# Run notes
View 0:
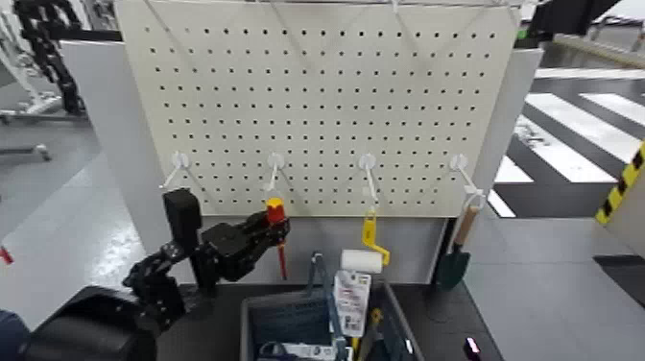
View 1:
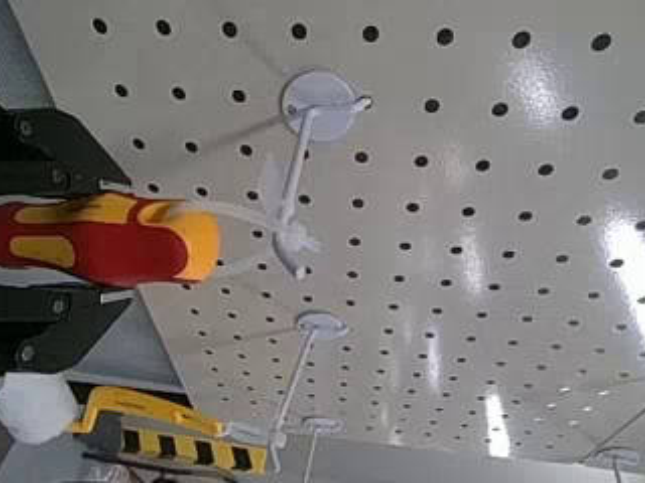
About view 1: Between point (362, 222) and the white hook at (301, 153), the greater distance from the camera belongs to point (362, 222).
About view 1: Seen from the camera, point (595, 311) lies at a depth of 0.275 metres.
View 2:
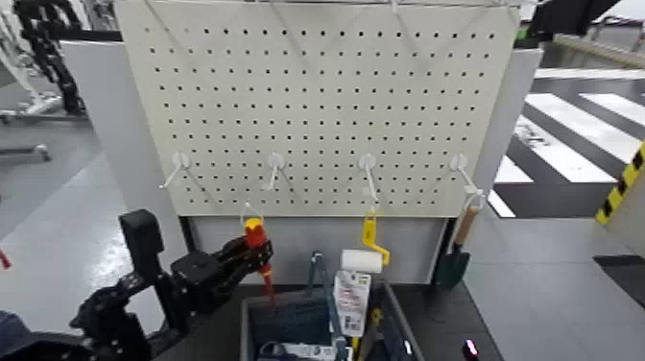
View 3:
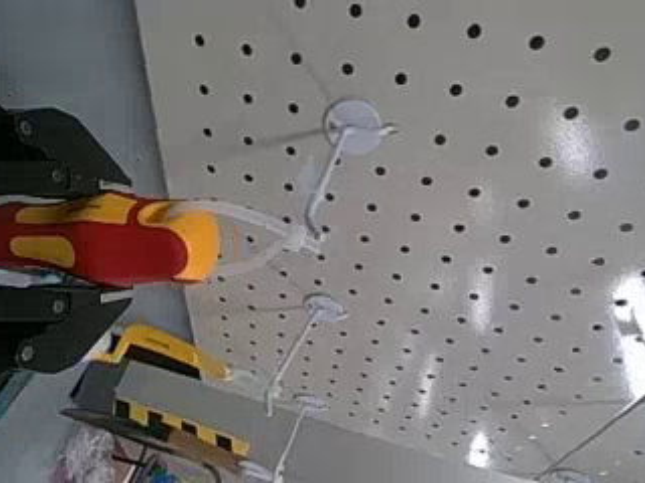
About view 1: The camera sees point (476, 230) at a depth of 0.240 metres.
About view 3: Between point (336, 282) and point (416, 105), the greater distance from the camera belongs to point (336, 282).
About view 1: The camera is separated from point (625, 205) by 0.218 metres.
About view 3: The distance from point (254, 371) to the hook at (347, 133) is 0.322 metres.
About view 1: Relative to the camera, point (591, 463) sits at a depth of 0.438 metres.
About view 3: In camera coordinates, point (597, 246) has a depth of 0.268 metres.
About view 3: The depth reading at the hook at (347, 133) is 0.249 metres.
